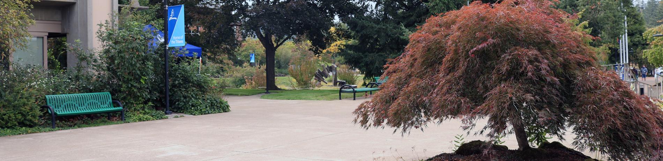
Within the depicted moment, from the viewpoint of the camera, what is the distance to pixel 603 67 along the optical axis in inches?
220

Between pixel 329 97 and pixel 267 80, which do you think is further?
pixel 267 80

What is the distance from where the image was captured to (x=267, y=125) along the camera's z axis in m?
11.1

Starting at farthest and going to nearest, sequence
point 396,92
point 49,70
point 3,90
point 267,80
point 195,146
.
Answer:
point 267,80, point 49,70, point 3,90, point 195,146, point 396,92

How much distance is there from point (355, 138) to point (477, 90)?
384 centimetres

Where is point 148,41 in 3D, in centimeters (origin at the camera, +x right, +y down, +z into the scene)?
(-440, -94, 1297)

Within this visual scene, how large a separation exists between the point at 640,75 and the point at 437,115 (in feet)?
224

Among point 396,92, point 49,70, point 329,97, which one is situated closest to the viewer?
point 396,92

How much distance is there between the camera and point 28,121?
10.5 meters

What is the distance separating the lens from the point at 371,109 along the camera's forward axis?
605cm

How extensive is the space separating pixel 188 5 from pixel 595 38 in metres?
22.9

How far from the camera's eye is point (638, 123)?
4.73 m

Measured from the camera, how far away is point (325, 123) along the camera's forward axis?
11430mm

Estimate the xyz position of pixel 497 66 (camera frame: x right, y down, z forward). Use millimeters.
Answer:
(1550, -127, 5055)

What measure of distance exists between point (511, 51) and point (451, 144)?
3.26 metres

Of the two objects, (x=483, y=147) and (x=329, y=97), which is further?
(x=329, y=97)

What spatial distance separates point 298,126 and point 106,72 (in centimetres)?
504

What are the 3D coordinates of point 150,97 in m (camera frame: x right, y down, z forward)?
(-4.43, 0.42, 13.21)

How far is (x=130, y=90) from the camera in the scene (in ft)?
41.0

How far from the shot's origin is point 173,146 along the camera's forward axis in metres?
8.26

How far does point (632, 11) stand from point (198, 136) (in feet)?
198

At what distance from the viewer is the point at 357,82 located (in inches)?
1313

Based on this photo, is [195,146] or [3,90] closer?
[195,146]
